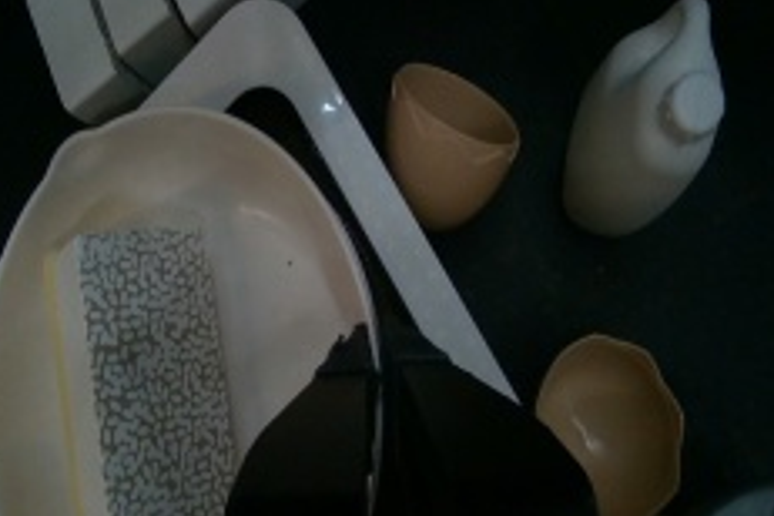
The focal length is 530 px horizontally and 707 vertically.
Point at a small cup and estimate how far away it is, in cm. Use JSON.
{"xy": [450, 139], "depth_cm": 17.7}
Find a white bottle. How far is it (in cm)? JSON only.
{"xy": [651, 105], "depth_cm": 14.3}
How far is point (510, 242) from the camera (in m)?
0.211
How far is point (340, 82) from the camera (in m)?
0.232
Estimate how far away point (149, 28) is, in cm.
20.7
